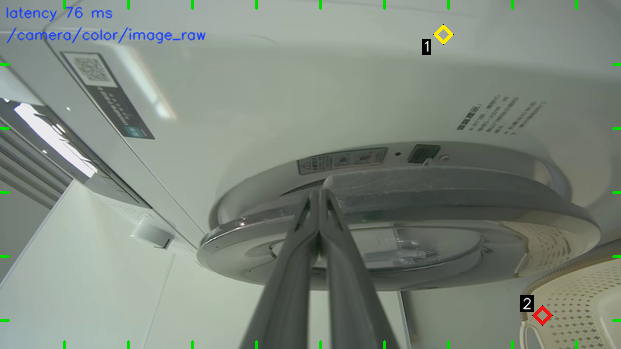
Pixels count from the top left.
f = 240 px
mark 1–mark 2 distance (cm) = 51.9
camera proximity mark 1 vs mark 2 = mark 1
